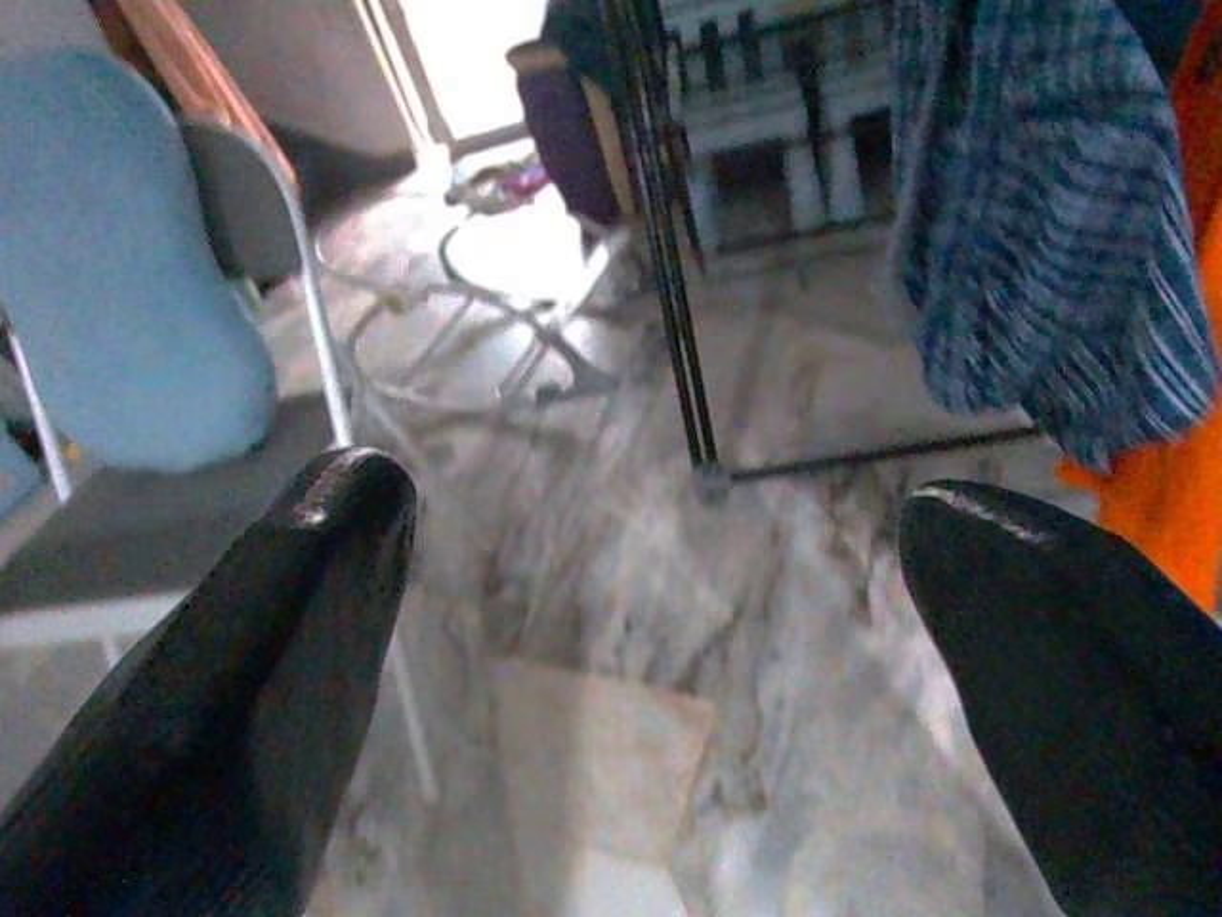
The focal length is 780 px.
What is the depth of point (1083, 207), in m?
0.422
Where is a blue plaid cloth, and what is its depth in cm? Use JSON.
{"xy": [1045, 262], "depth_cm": 45.6}
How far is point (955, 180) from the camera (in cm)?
48.9
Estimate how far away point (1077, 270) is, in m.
0.443
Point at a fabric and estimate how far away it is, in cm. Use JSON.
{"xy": [1083, 663], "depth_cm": 7.0}
